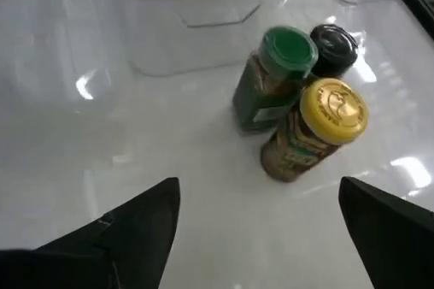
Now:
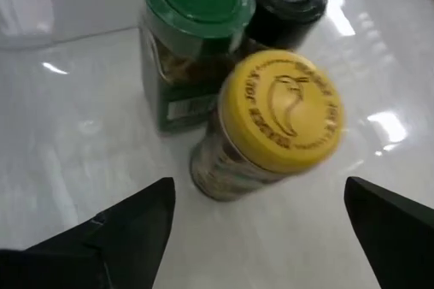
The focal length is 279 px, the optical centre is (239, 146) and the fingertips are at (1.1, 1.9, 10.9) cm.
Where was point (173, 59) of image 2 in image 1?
[269, 80]
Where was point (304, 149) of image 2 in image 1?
[346, 127]
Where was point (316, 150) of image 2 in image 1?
[352, 128]
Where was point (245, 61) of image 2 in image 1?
[314, 82]
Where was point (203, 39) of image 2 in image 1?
[290, 70]
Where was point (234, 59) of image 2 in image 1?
[301, 84]
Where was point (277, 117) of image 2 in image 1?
[332, 110]
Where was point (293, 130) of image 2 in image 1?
[340, 117]
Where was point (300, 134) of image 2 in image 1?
[344, 119]
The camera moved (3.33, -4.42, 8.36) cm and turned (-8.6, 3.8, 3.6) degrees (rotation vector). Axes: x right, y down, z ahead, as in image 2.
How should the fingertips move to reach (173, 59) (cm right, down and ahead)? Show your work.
Same point in image 1: (269, 80)
Lens distortion: small
With the camera's turn undone = (269, 80) rotated by (8.6, -3.8, -3.6) degrees = (246, 33)
Parallax in x = 246 - 173 = 73 px
Pixels from centre = 246 - 239 = 7 px
Depth = (focal length × move right - pixels from centre × move ahead) / parallax = (279 × 3.33 - 7 × 8.36) / 73 = (929.07 - 58.52) / 73 = 870.55 / 73 = 11.9 cm
Right of the camera = (x - centre x) × depth / focal length = (173 - 239) × 11.9 / 279 = -2.8 cm
Down from the camera = (y - centre y) × depth / focal length = (59 - 146) × 11.9 / 279 = -3.7 cm
From the fingertips = (right, down, depth) - fingertips = (-2.8, -3.7, 11.9) - (1.1, 1.9, 10.9) = (-3.9, -5.6, 1.0) cm
Between the fingers? no
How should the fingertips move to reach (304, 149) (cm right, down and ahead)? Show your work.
Same point in image 1: (346, 127)
Lens distortion: small
With the camera's turn undone = (346, 127) rotated by (8.6, -3.8, -3.6) degrees = (325, 79)
Parallax in y = 79 - 149 = -70 px
Pixels from centre = 79 - 146 = -67 px
Depth = (focal length × move down - pixels from centre × move ahead) / parallax = (279 × (-4.42) - (-67) × 8.36) / (-70) = (-1233.18 - (-560.12)) / (-70) = -673.06 / (-70) = 9.6 cm
Right of the camera = (x - centre x) × depth / focal length = (304 - 239) × 9.6 / 279 = 2.2 cm
Down from the camera = (y - centre y) × depth / focal length = (149 - 146) × 9.6 / 279 = 0.1 cm
From the fingertips = (right, down, depth) - fingertips = (2.2, 0.1, 9.6) - (1.1, 1.9, 10.9) = (1.1, -1.8, -1.3) cm
Between the fingers? no
